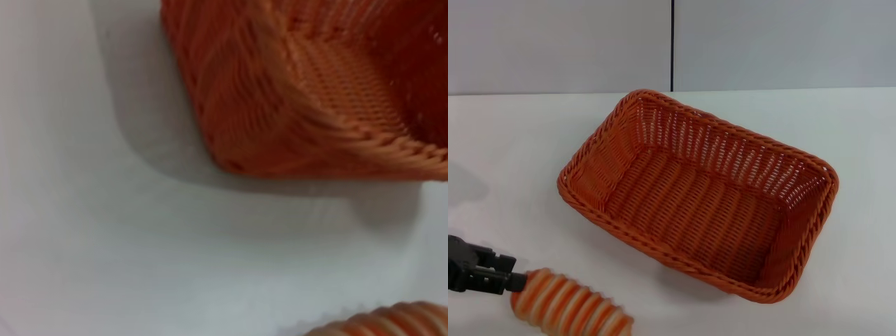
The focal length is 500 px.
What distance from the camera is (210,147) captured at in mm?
281

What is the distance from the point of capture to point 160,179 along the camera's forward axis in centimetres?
26.9

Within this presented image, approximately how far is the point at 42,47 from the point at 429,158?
0.207 m

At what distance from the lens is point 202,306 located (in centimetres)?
24.3

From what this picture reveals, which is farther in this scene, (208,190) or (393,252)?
(393,252)

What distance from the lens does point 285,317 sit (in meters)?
0.267

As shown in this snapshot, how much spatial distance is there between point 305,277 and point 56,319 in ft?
0.467

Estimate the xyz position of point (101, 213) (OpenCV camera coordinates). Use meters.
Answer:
(-0.058, 0.022, 0.240)

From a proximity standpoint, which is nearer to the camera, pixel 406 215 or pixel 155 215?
pixel 155 215

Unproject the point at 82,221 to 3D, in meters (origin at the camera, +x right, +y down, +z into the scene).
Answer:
(-0.066, 0.024, 0.233)

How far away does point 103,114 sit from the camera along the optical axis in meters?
0.271

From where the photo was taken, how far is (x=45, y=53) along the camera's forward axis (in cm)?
27.1

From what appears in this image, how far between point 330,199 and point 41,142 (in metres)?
0.188

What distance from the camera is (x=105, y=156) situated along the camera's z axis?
25.8cm

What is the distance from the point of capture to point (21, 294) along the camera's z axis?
0.203 meters

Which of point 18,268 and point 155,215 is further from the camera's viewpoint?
point 155,215

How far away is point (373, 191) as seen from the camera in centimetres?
37.1

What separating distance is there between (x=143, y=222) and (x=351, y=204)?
0.161 metres

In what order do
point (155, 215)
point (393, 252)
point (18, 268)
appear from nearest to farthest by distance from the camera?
1. point (18, 268)
2. point (155, 215)
3. point (393, 252)

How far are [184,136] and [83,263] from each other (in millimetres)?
101

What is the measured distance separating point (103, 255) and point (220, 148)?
84 millimetres

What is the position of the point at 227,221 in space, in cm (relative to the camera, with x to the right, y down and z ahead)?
(0.2, 2.9, 28.0)

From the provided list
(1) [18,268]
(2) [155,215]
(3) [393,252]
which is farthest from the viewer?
(3) [393,252]
